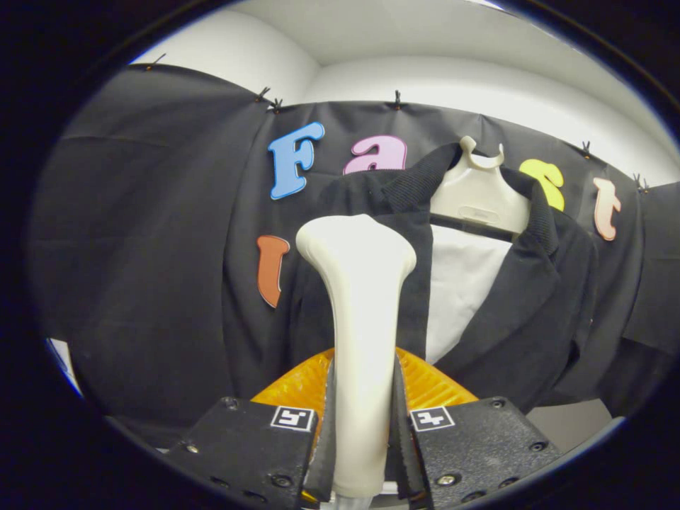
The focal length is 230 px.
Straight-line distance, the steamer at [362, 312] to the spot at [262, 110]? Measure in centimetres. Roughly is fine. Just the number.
106

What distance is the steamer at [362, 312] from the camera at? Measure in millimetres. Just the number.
117

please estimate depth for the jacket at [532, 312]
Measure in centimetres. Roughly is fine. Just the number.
16

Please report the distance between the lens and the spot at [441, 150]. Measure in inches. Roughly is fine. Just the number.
9

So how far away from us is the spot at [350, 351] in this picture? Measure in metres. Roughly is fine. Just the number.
0.11

